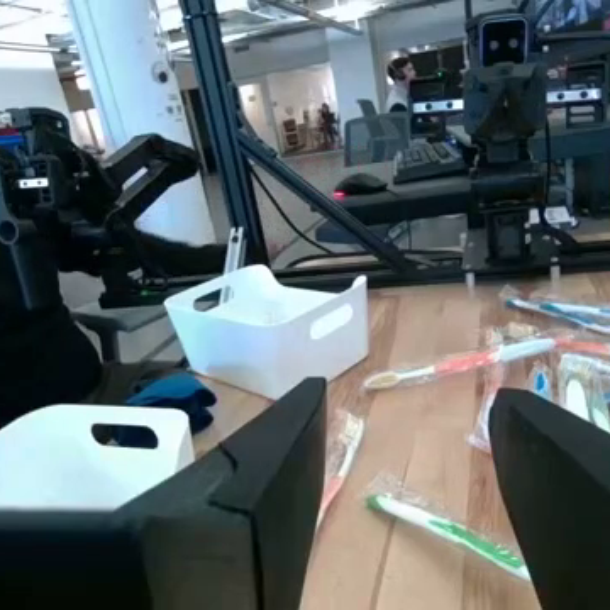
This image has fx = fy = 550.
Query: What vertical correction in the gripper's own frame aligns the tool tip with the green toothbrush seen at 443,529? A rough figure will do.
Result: Down by 17 cm
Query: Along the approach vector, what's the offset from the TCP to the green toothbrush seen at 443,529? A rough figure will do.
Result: 15 cm
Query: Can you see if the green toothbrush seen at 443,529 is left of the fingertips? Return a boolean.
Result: False
